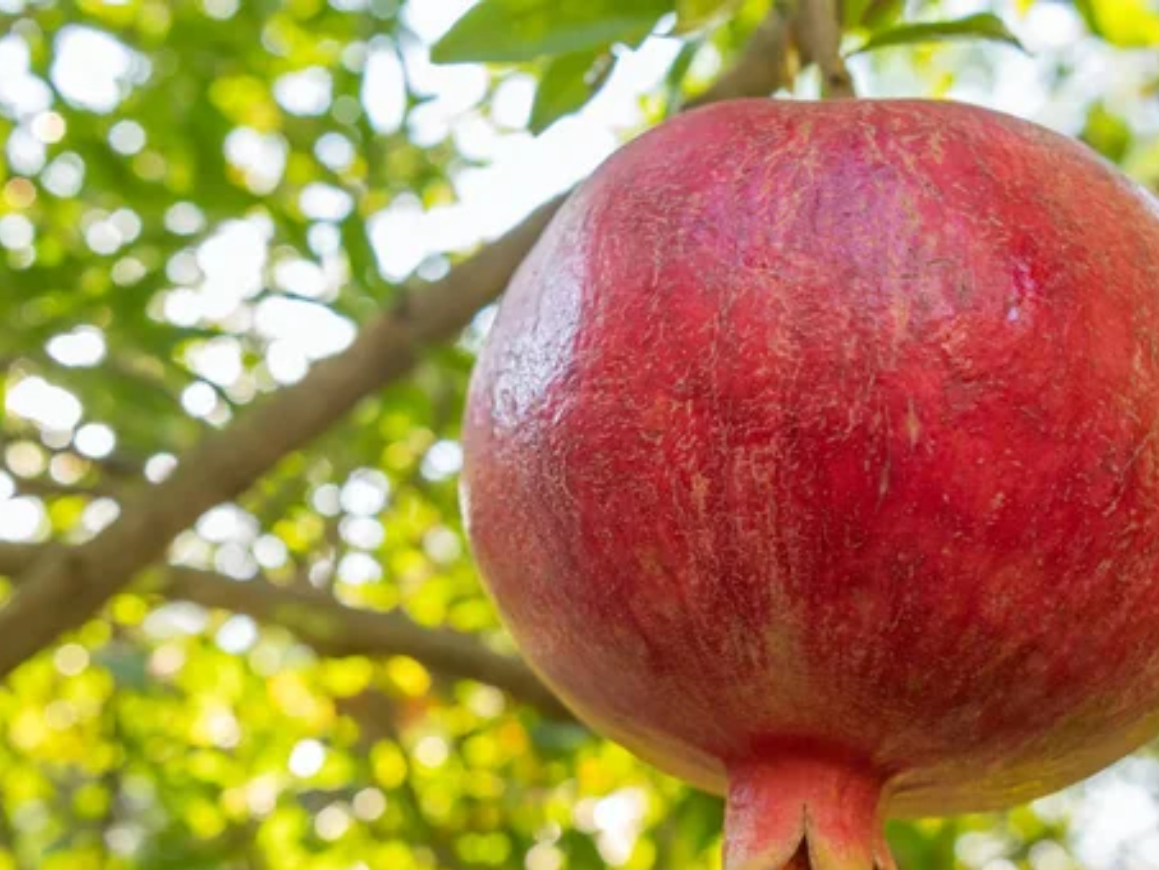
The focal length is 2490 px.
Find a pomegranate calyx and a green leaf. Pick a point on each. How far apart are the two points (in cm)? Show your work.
Pomegranate calyx: pixel (809, 855), depth ≈ 28.9 cm
Green leaf: pixel (945, 31), depth ≈ 34.3 cm
Offset in the image plane ≈ 10.9 cm
Depth offset = 34.3 - 28.9 = 5.4 cm
Straight-line distance = √(offset in the image plane² + depth offset²) = √(10.9² + 5.4²) = 12.2 cm
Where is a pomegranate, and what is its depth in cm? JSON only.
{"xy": [871, 477], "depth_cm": 26.6}
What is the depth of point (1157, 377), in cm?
27.5
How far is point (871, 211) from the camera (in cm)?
27.9
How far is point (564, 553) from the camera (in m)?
0.282
